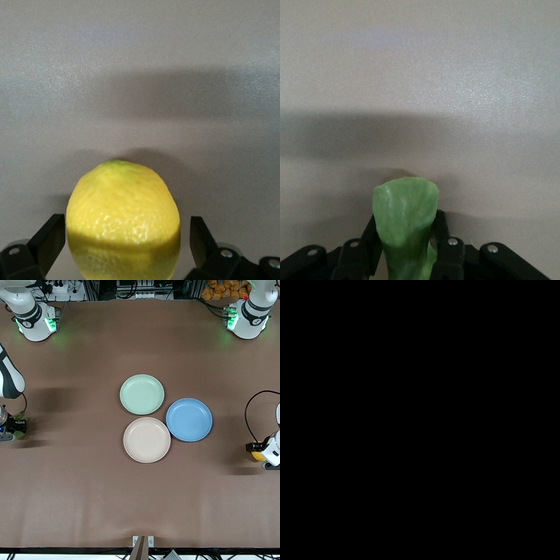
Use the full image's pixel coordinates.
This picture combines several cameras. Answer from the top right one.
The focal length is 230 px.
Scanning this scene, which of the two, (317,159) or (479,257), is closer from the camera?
(479,257)

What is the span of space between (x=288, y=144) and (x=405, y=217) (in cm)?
8.9

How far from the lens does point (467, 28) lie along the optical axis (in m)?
0.135

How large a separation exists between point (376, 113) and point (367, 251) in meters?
0.079

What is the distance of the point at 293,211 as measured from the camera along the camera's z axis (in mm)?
153

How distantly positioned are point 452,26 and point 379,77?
2.12 inches

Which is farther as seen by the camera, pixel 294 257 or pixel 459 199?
pixel 459 199

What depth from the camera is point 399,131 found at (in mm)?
144

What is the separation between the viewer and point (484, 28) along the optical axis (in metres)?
0.135

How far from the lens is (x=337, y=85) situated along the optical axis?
14.1 centimetres

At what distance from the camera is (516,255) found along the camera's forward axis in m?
0.103

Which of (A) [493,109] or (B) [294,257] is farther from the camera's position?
(A) [493,109]

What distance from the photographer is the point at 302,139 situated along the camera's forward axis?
5.75 inches

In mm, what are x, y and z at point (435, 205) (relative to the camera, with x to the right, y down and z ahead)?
(9, 39, 135)

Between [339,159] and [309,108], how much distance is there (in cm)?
3.7

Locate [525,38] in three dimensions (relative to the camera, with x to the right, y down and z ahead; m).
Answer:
(0.064, -0.062, 0.135)

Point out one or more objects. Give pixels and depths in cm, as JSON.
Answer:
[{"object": "green lettuce", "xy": [406, 219], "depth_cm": 12.7}]

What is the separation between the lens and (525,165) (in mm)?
146
